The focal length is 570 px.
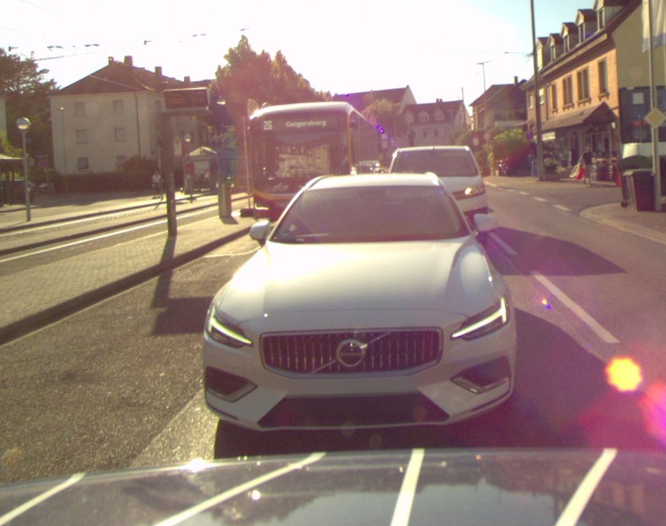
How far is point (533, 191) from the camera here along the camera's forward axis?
23635 millimetres

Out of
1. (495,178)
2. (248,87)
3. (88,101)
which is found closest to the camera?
(495,178)

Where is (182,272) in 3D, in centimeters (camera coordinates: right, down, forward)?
(-242, 8, 1024)

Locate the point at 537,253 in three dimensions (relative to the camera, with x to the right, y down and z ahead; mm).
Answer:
(3614, -161, 9539)

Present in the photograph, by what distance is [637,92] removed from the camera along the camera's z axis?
83.9ft

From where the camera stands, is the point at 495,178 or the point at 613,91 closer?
the point at 613,91

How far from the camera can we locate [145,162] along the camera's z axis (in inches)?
2136

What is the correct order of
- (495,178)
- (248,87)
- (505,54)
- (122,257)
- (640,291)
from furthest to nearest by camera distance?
1. (248,87)
2. (495,178)
3. (505,54)
4. (122,257)
5. (640,291)

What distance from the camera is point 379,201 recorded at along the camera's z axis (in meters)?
4.84

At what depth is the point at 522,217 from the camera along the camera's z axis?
1510 centimetres

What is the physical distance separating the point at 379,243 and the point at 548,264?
3.73 meters

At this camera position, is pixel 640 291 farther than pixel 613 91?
No

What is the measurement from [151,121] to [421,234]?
60826mm

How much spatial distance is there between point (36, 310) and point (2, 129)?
64.7 meters

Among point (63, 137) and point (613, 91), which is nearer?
point (613, 91)

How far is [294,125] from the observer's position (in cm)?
1416

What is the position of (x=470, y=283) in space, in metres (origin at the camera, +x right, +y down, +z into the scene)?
(0.92, 0.13, 3.68)

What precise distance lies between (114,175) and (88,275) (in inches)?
1780

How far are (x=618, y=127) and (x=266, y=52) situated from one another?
1517 inches

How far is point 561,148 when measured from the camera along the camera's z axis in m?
36.7

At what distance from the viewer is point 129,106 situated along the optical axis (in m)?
60.9

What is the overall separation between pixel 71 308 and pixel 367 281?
197 inches

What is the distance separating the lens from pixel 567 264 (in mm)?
8460
